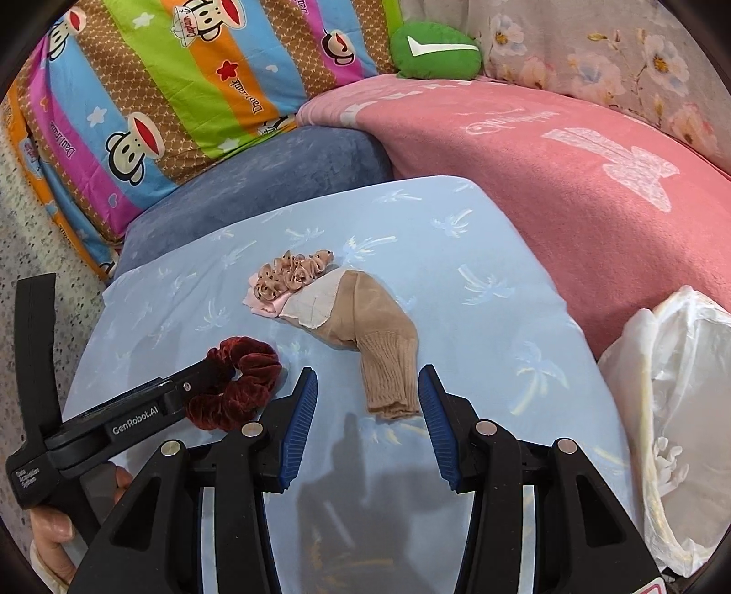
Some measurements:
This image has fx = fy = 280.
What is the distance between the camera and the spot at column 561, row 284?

31.6 cm

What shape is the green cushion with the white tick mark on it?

It is a rounded oval shape.

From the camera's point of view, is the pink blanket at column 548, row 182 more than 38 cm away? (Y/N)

N

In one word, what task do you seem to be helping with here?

Tidying

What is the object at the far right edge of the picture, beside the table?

A bin with a white liner

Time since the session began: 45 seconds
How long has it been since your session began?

45 seconds

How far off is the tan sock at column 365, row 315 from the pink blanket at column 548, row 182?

27.8 cm

